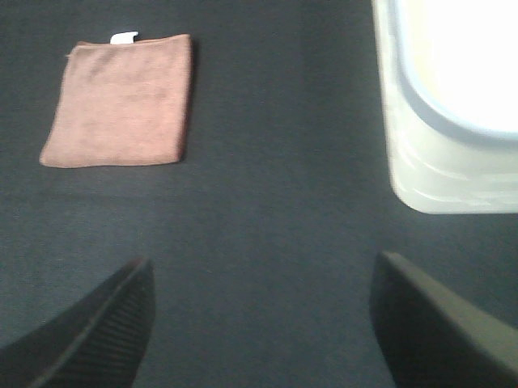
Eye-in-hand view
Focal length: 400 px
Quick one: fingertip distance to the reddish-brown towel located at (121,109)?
424 mm.

